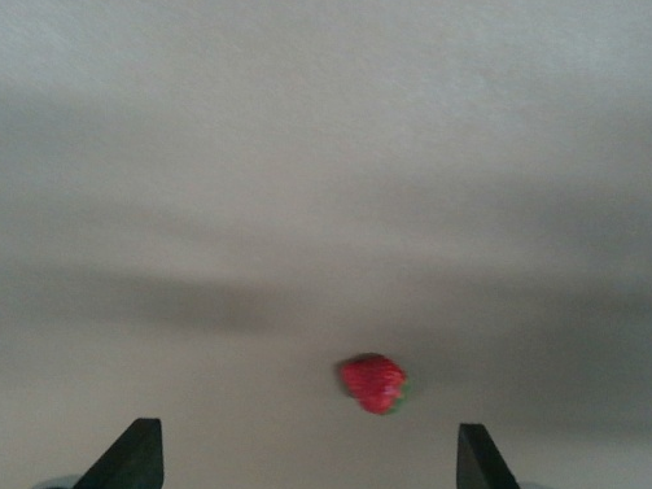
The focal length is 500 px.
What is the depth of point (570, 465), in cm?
34.0
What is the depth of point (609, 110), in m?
0.273
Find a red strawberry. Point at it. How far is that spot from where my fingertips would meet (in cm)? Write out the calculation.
Where the fingertips would meet: pixel (310, 451), depth ≈ 16.4 cm
Red strawberry: pixel (373, 379), depth ≈ 27.9 cm
Forward = object depth - fingertip depth = 27.9 - 16.4 = 11.5 cm
Right of the fingertips ≈ 2.8 cm
Down from the fingertips ≈ 0.3 cm
Total distance = sqrt(forward^2 + right^2 + down^2) = sqrt(11.5^2 + 2.8^2 + 0.3^2) = 11.8 cm
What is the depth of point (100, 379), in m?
0.280
